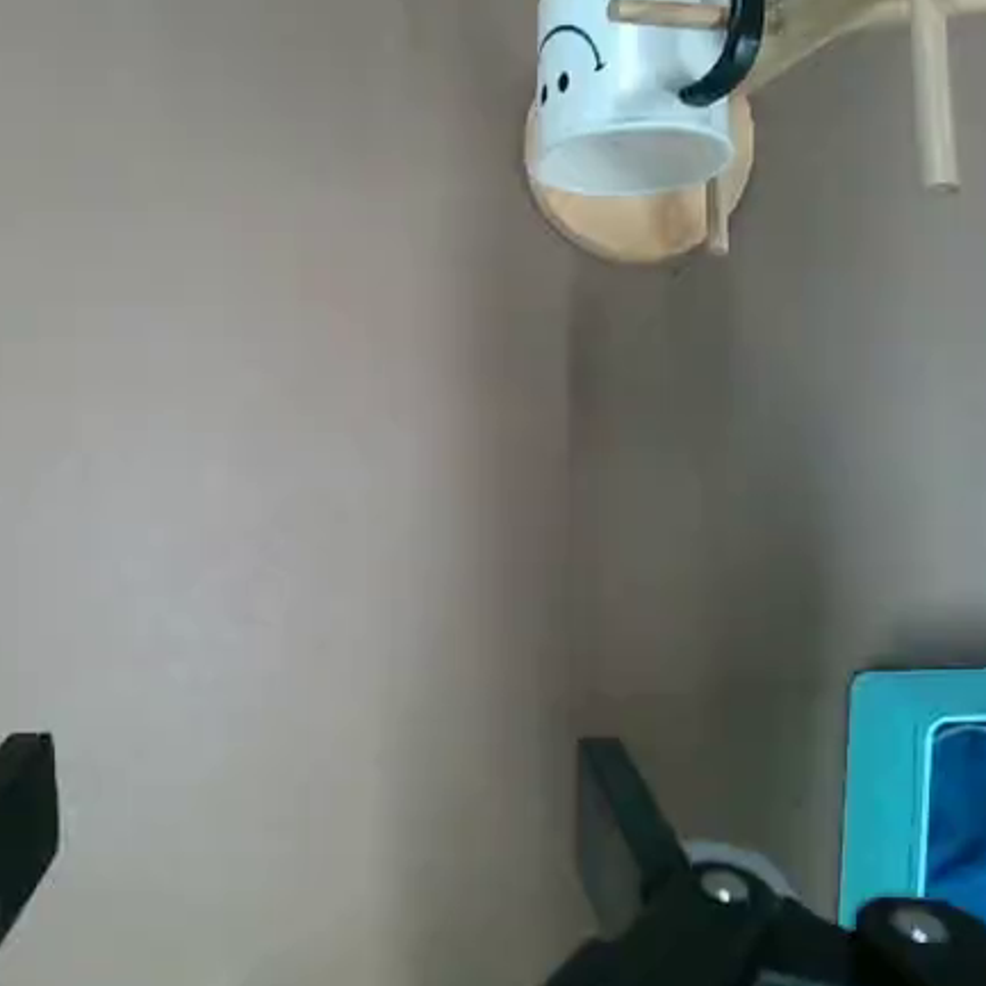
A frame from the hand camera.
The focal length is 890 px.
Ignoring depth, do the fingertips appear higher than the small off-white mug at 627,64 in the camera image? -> No.
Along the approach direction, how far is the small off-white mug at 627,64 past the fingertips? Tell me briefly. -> 24.6 cm.
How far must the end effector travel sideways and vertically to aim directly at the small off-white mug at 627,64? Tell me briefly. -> The move is 11.4 cm right and 19.1 cm up.
